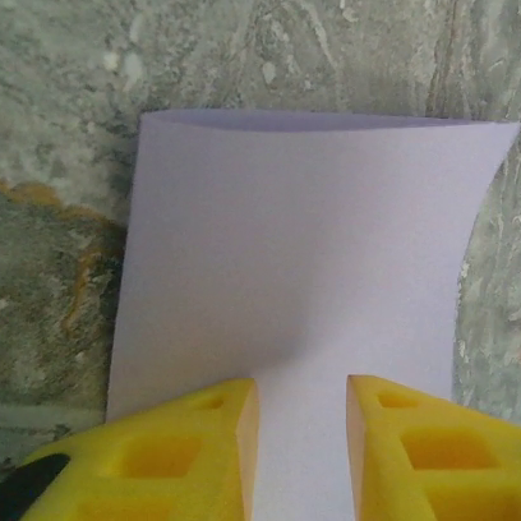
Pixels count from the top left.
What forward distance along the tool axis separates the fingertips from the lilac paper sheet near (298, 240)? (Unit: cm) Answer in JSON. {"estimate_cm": 0.6}
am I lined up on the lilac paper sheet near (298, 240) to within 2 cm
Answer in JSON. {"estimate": false}
